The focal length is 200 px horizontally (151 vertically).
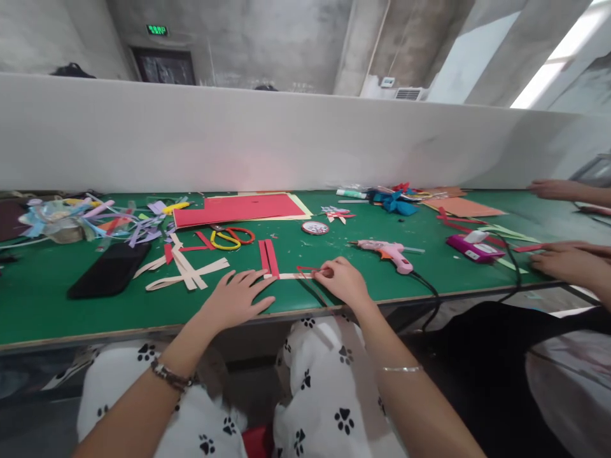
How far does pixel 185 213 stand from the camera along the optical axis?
1.791 feet

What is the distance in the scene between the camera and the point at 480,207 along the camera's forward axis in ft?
2.730

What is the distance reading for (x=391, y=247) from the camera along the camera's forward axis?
49.4 cm

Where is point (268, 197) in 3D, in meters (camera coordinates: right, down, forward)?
(-0.141, -0.156, 0.736)

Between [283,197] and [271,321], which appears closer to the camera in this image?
[271,321]

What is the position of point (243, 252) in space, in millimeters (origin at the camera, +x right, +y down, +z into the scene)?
(-139, 70, 433)

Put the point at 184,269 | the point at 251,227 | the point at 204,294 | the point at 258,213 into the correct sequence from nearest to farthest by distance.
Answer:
the point at 204,294
the point at 184,269
the point at 251,227
the point at 258,213

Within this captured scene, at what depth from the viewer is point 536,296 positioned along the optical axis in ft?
4.694

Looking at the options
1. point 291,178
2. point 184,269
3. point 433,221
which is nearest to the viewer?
point 184,269

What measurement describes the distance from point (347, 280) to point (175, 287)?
29.9cm

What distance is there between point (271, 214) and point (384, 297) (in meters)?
0.400

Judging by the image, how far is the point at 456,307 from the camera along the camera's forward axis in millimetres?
1209

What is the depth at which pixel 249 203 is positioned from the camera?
66.9 centimetres

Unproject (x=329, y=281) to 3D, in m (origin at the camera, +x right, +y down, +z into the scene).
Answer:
(0.040, 0.123, 0.364)

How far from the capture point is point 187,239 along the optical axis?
1.484ft

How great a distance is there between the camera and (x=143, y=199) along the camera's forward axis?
1.955 ft

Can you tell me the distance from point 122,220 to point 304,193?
0.602 m

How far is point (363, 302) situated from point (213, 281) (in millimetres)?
257

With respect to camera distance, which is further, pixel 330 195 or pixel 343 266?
pixel 330 195

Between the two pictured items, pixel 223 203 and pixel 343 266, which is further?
pixel 223 203

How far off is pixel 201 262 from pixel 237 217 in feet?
0.753

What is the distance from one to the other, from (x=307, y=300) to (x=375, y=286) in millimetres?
150

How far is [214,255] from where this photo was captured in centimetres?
41.0
